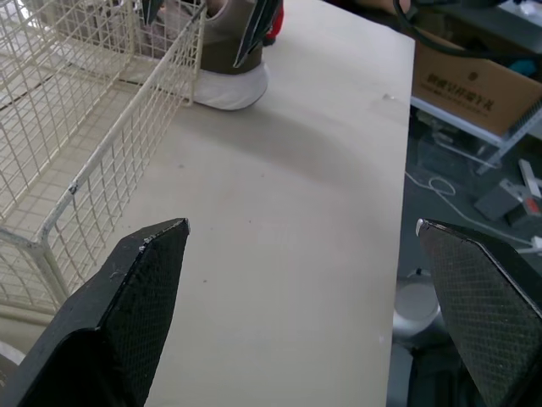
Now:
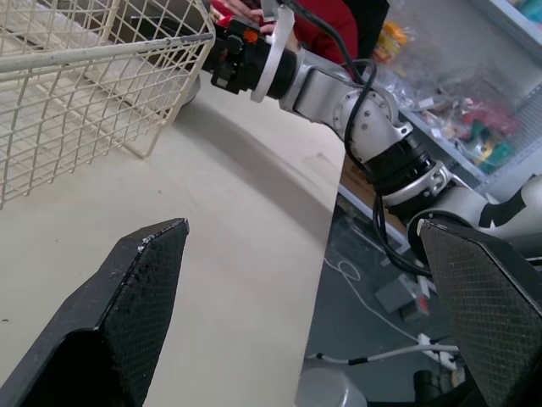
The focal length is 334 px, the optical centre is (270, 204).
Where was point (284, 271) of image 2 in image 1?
[368, 216]
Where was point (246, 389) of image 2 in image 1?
[354, 305]
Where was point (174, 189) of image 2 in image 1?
[270, 171]
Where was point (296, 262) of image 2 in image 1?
[377, 206]
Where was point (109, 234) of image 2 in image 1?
[238, 218]
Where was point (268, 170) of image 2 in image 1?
[339, 129]
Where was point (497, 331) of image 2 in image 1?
on the gripper
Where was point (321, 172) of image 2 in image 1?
[388, 114]
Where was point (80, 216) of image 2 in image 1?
[216, 210]
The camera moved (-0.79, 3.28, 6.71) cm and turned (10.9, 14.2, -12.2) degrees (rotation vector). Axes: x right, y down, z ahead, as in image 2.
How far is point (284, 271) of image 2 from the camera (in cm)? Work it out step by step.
Match in image 1: (368, 216)
Lens distortion: small
With the camera's turn undone = (368, 216) rotated by (-10.9, -14.2, 12.2) degrees = (273, 291)
Disparity in y = 291 − 271 = 20 px
Pixels from centre = 291 − 204 = 87 px
Depth = (focal length × move down − pixels from centre × move ahead) ÷ disparity = (334 × 3.28 − 87 × 6.71) ÷ 20 = (1095.52 − 583.77) ÷ 20 = 511.75 ÷ 20 = 25.6 cm
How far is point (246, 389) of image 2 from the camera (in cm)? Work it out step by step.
Match in image 1: (354, 305)
Lens distortion: small
With the camera's turn undone = (354, 305) rotated by (-10.9, -14.2, 12.2) degrees = (242, 384)
Disparity in y = 384 − 389 = -5 px, too small to triangulate
Estimated depth ≈ 18.2 cm
